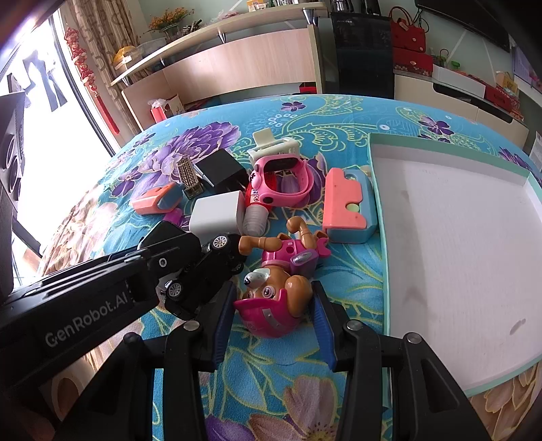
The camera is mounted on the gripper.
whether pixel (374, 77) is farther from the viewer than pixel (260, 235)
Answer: yes
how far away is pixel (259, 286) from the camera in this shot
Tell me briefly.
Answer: Looks like 111 mm.
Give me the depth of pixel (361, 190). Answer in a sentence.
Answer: I'd estimate 154 mm.
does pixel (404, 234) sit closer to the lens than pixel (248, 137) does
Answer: yes
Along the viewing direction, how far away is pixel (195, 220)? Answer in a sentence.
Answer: Pixel (195, 220) sits about 160 mm away.
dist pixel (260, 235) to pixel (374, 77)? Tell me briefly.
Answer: Close to 1228 mm.
